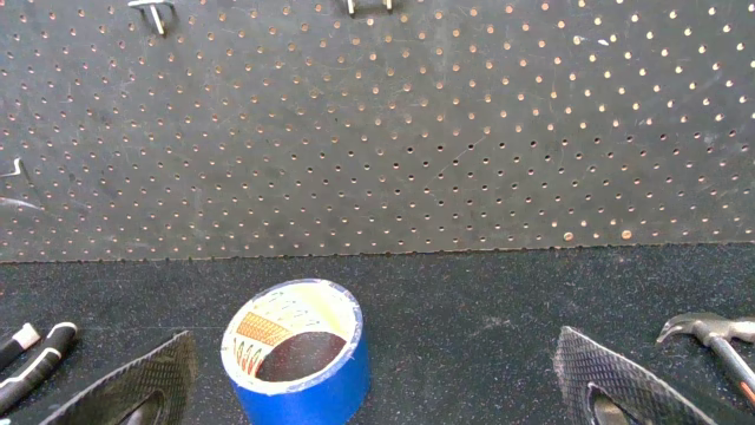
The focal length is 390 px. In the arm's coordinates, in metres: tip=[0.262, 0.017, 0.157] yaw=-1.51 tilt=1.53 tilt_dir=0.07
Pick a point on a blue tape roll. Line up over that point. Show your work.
Blue tape roll: pixel (309, 387)
Spot straight below the gripper: below the picture
Offset right in the picture ~ -0.046 m
Offset up in the picture ~ 0.057 m
Picture right, in the arm's axes = (cos(yaw), sin(yaw)) = (cos(-1.51), sin(-1.51)) = (0.061, -0.998)
Picture up, in the arm's axes = (-sin(yaw), cos(yaw)) = (0.998, 0.061)
Move = offset right * picture right + offset up * picture up = -0.046 * (0.061, -0.998) + 0.057 * (0.998, 0.061) = (0.054, 0.049) m
New position = tip + move = (0.262, 0.017) + (0.054, 0.049) = (0.316, 0.066) m
Length of the move = sqrt(0.054**2 + 0.049**2) = 0.073 m
Lined up before moving (within 0.02 m)? 0.073 >= 0.02, so no
